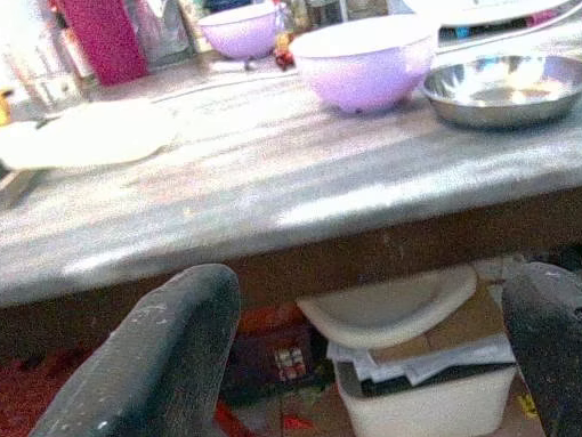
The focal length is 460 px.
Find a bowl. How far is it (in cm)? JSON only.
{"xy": [365, 64], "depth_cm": 38.4}
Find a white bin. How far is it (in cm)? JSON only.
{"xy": [461, 407], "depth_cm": 86.1}
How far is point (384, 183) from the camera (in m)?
0.32
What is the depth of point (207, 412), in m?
0.08
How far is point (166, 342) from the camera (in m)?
0.07
